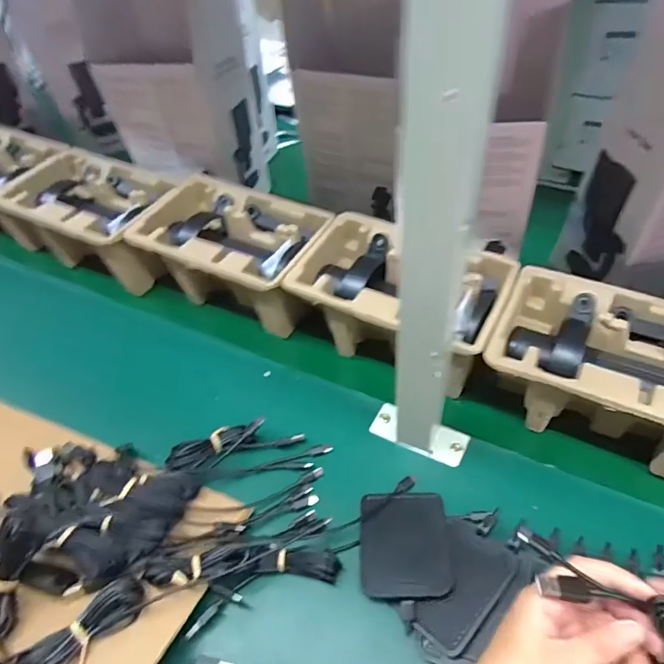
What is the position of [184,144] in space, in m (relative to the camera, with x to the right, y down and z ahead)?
(-0.204, -0.262, 0.709)

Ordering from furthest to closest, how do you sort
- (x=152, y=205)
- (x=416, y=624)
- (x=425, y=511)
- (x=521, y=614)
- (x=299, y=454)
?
1. (x=152, y=205)
2. (x=299, y=454)
3. (x=425, y=511)
4. (x=416, y=624)
5. (x=521, y=614)

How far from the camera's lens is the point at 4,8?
875mm

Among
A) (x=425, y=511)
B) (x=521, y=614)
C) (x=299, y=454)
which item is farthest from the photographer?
(x=299, y=454)

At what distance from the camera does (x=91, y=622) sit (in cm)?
36.8

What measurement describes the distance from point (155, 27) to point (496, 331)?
0.623 metres

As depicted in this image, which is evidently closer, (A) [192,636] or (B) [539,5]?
(A) [192,636]

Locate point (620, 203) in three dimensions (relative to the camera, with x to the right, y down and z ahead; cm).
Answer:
(31.7, -13.9, 50.9)

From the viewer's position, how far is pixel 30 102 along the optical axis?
947mm

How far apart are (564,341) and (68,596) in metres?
0.483

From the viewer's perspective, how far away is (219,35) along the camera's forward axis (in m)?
0.661

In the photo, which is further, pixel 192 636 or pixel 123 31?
pixel 123 31

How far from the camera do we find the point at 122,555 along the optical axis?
1.332ft

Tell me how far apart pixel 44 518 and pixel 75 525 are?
0.025 meters

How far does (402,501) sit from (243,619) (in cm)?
17.1

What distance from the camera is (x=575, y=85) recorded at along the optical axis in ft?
2.322

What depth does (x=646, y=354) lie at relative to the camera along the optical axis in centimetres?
45.4

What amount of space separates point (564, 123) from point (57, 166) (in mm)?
771

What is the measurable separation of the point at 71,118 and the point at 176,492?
2.350 ft

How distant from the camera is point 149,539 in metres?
0.417

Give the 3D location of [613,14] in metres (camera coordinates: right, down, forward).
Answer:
(0.383, -0.427, 0.647)

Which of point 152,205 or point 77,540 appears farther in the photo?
point 152,205

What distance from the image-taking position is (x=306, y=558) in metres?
0.416
